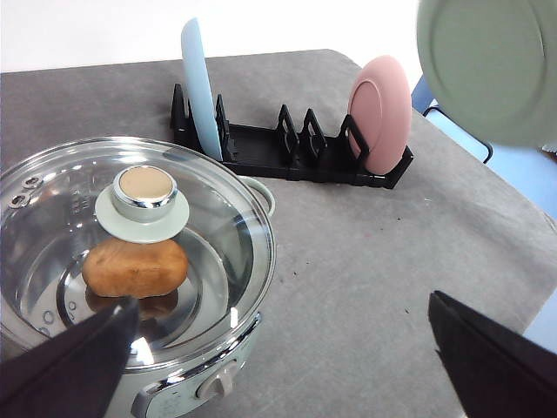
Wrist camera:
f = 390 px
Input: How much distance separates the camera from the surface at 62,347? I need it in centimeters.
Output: Depth: 8.0 centimeters.
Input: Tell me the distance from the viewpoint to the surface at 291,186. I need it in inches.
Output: Estimated at 26.2 inches.
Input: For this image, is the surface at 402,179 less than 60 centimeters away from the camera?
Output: No.
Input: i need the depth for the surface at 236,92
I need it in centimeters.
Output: Approximately 81.5 centimeters.
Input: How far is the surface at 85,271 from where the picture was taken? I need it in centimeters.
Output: Somewhere near 36.2 centimeters.
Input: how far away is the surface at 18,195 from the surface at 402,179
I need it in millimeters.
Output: Approximately 640 millimeters.
